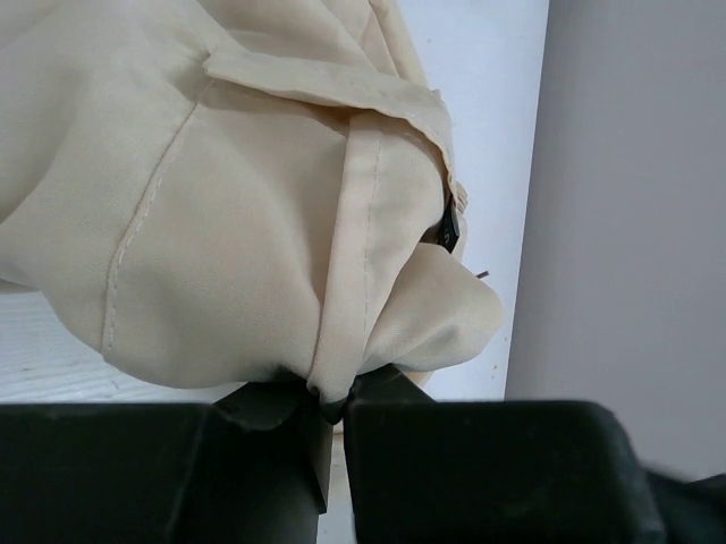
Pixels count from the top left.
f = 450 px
From this vantage point, how far off is the point at 547,260 (mm)? Format: JSON
=> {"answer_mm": 582}
From this vantage point, how far off is the trousers near 227,227 (mm)? Format: JSON
=> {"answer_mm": 103}
From this vantage point, how far off is the point at 512,325 (mm)? Format: JSON
=> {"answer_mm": 554}
From this vantage point, how far off is the point at 554,462 (mm)? Format: JSON
=> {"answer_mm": 32}
From this vantage point, how far off is the point at 98,241 (mm)? Format: JSON
=> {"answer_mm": 98}
